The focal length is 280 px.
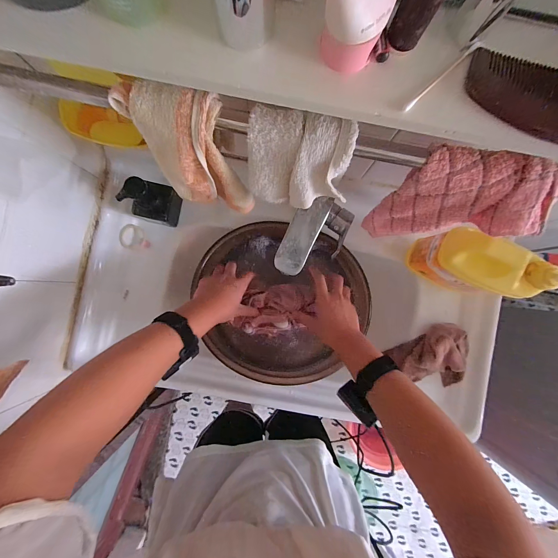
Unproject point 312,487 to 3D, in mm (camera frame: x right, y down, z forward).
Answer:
(57, 357, 475)

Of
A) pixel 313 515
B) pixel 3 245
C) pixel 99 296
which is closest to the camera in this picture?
pixel 3 245

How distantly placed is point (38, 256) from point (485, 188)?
60.1 centimetres

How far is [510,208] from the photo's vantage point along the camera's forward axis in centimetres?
27.5

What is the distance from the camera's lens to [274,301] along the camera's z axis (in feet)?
1.837

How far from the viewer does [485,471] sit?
0.964 ft

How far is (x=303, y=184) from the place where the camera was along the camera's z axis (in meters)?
0.304

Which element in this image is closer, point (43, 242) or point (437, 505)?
point (437, 505)

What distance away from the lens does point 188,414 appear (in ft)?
4.064

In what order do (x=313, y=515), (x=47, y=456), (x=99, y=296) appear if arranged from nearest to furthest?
(x=47, y=456), (x=313, y=515), (x=99, y=296)

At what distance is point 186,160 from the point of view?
30.0cm

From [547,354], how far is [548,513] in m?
0.726

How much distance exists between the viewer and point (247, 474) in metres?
0.468

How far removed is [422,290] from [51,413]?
24.01 inches

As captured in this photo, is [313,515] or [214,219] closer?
[313,515]

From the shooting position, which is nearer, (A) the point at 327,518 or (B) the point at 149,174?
(A) the point at 327,518

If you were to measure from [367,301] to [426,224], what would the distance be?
0.235 metres

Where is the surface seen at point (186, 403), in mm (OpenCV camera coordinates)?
(-416, 564, 1248)

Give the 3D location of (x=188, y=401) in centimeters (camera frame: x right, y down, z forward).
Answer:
(-40.8, 55.6, 125.0)

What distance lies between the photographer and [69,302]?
51.0 centimetres

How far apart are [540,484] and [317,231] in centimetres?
111.7

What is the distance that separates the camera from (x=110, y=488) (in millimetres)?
856

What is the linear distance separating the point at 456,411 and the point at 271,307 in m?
0.414
